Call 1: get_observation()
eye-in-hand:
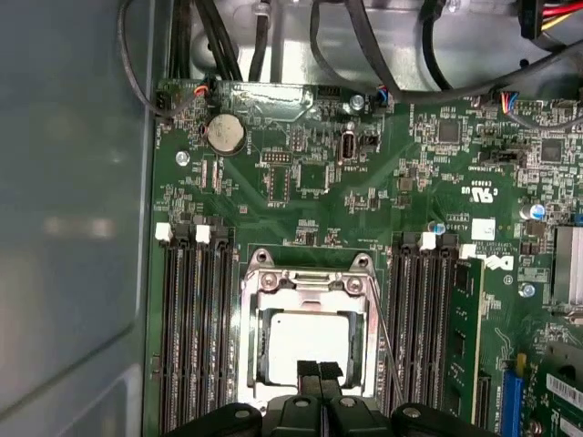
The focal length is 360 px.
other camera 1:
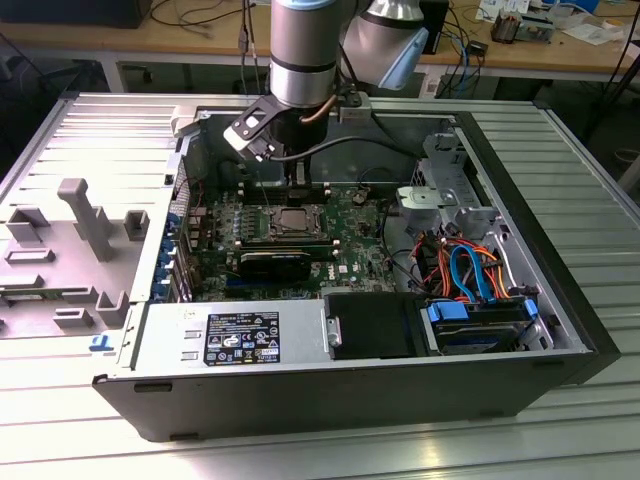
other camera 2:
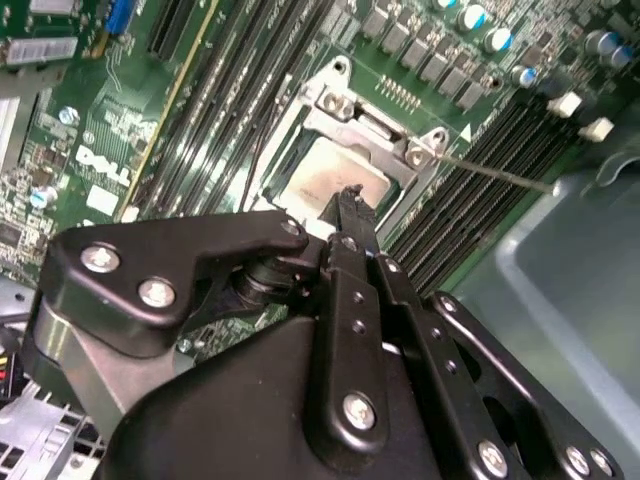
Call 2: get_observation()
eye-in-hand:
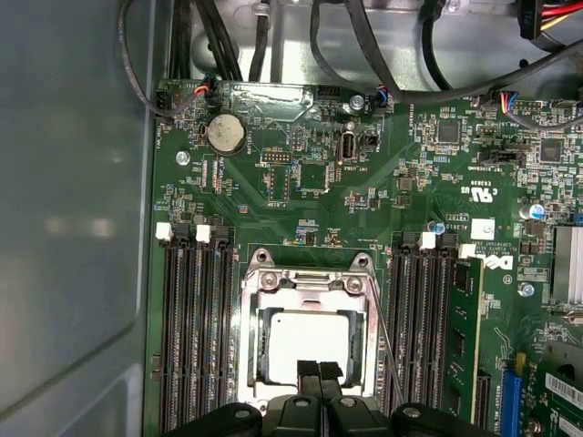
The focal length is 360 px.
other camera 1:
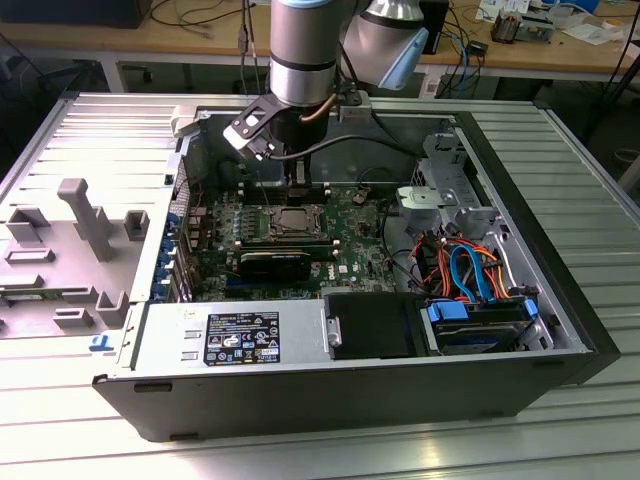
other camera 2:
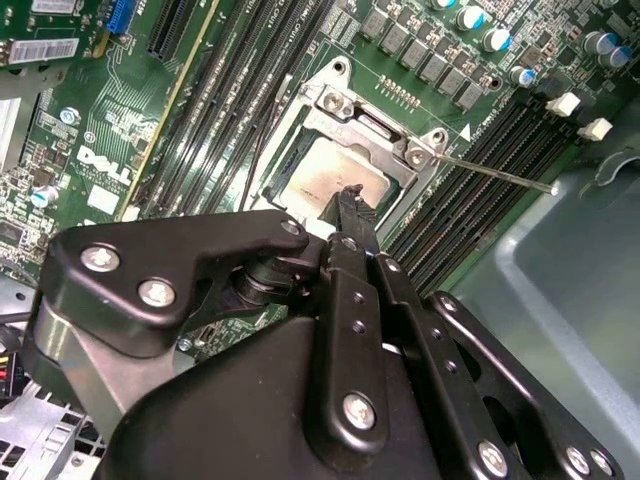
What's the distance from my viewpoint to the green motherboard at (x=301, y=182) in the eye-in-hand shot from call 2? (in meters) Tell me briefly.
Maybe 0.199 meters.

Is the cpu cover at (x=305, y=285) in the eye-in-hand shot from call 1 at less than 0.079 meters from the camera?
no

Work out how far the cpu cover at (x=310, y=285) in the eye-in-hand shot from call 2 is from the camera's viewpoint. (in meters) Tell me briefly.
0.194 meters, roughly.

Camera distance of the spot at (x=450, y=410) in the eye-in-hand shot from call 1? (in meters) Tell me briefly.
It's 0.189 meters away.

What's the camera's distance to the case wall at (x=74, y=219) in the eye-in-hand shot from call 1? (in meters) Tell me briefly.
It's roughly 0.134 meters from the lens.

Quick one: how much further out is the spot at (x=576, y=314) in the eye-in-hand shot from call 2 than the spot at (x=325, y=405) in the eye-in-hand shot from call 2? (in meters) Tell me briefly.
0.089 meters.

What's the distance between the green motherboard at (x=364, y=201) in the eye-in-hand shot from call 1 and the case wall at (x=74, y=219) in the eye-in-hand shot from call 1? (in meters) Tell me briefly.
Around 0.139 meters.

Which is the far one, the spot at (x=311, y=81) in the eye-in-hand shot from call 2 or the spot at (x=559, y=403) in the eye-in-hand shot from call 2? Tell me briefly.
The farther one is the spot at (x=311, y=81) in the eye-in-hand shot from call 2.

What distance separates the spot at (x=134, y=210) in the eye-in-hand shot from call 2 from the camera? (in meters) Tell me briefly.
About 0.186 meters.

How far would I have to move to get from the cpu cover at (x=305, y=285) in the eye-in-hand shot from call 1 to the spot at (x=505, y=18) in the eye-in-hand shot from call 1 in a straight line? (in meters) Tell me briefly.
It comes to 0.196 meters.

